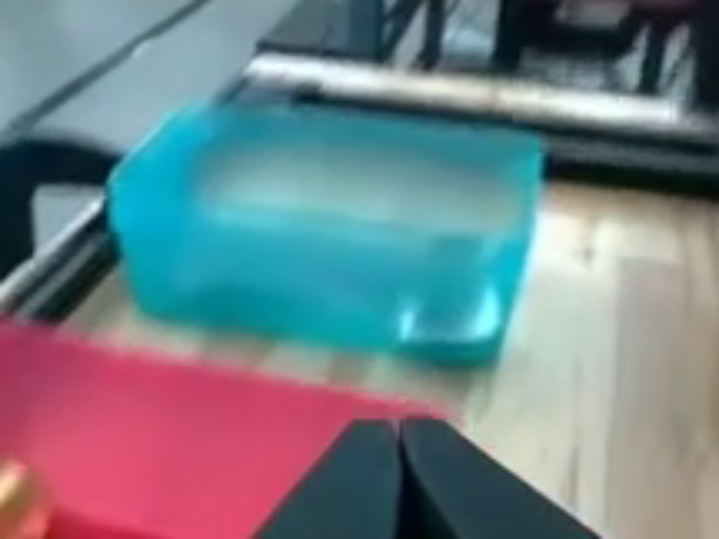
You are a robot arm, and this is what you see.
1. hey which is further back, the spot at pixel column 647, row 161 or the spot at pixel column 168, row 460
the spot at pixel column 647, row 161
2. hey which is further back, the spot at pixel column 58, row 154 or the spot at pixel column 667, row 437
the spot at pixel column 58, row 154
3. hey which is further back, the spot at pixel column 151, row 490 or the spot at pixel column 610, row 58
the spot at pixel column 151, row 490
